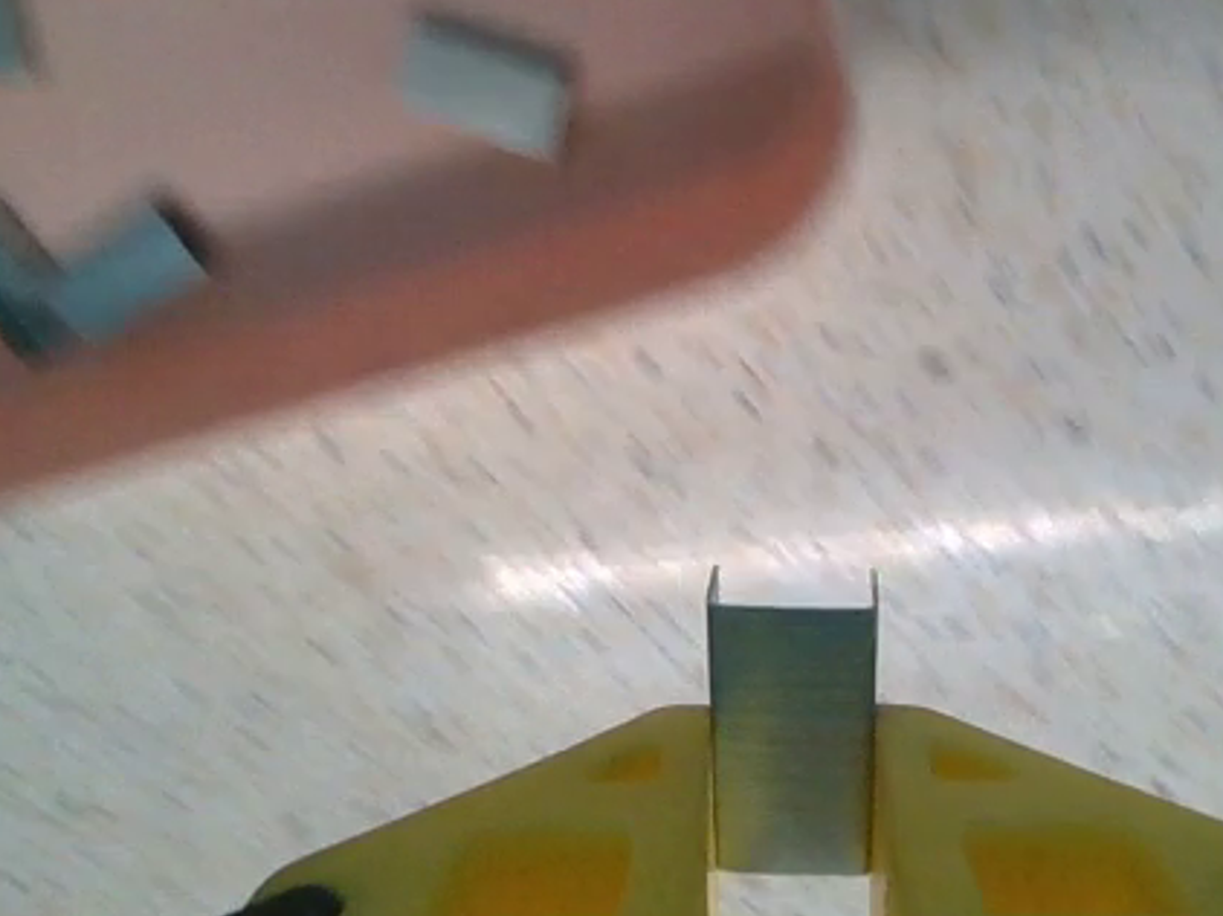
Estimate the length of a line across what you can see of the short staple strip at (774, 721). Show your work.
Actual size ≈ 1.2 cm
Endpoints: (711, 721), (876, 721)
Apparent size = 876 − 711 = 165 px
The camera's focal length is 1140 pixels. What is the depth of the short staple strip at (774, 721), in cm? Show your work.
Distance = focal length × actual size / apparent size = 1140 × 1.2 / 165 = 8.3 cm
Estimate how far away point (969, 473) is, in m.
0.18
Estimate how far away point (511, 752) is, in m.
0.21
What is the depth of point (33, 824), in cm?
22.7
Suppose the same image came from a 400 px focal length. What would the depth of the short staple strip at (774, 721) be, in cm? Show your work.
Distance = focal length × actual size / apparent size = 400 × 1.2 / 165 = 2.9 cm
